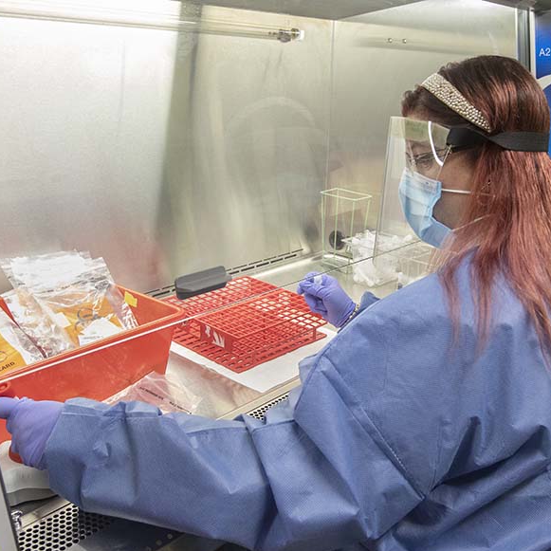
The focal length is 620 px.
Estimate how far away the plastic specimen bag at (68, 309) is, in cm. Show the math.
Endpoints: (5, 303), (127, 303)
Real span ≈ 24.5 cm
Span in pixels = 127 - 5 = 122 px
Depth = focal length × real span / span in pixels = 620 × 24.5 / 122 = 124.5 cm
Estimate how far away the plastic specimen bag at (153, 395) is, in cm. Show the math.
Endpoints: (107, 398), (197, 412)
Real span ≈ 15.9 cm
Span in pixels = √((197 - 107)² + (412 - 398)²) = 91 px
Depth = focal length × real span / span in pixels = 620 × 15.9 / 91 = 108.3 cm
